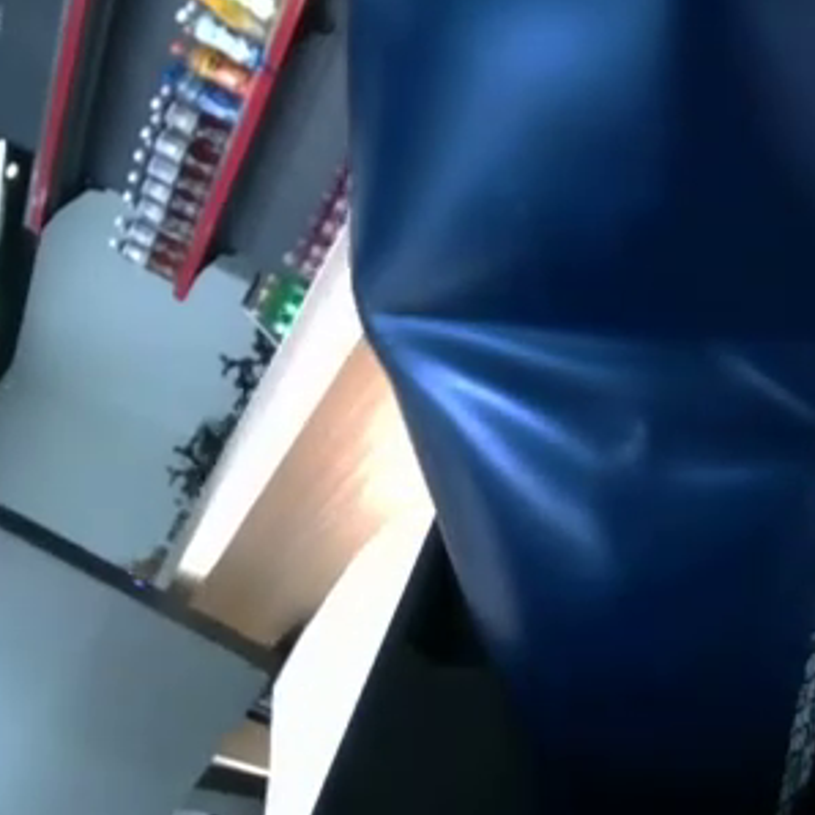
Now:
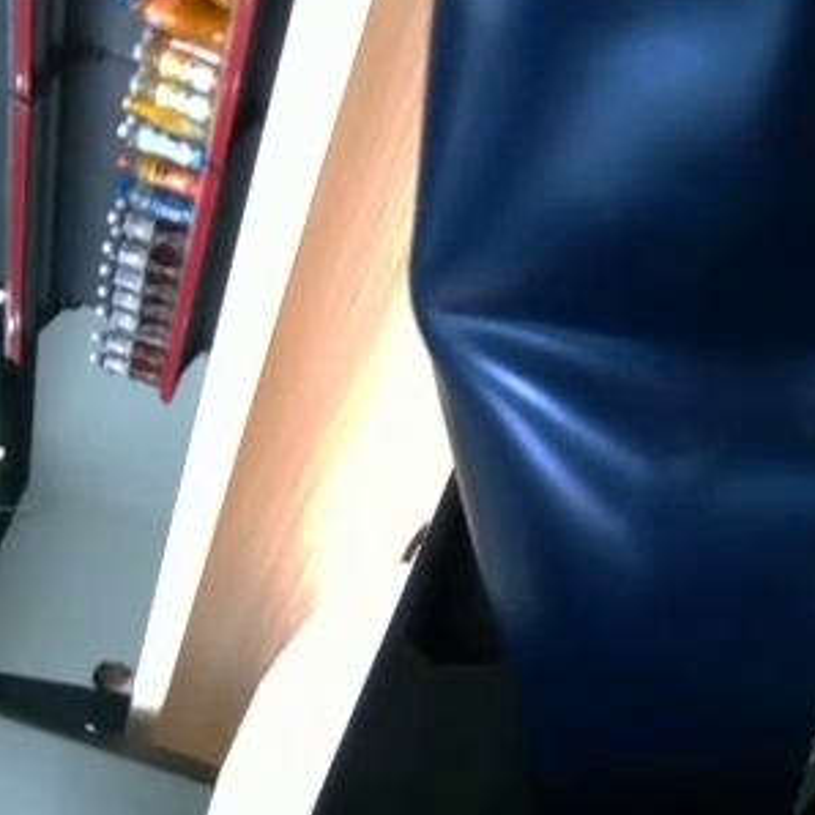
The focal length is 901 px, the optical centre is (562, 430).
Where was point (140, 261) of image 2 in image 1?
[177, 152]
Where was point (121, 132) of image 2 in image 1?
[180, 17]
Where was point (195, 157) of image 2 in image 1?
[251, 55]
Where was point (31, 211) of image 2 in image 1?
[74, 84]
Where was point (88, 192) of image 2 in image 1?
[135, 75]
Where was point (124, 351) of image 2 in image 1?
[145, 241]
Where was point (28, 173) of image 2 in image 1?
[78, 44]
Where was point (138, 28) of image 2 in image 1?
out of view
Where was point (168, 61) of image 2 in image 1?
out of view
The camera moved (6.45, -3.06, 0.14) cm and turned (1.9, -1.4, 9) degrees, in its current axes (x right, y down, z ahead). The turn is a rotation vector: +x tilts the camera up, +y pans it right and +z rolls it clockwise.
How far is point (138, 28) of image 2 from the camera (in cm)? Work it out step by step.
In image 1: out of view, so can't triangulate
Depth ≈ 174.5 cm
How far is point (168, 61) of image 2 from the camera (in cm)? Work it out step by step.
In image 1: out of view, so can't triangulate
Depth ≈ 173.0 cm
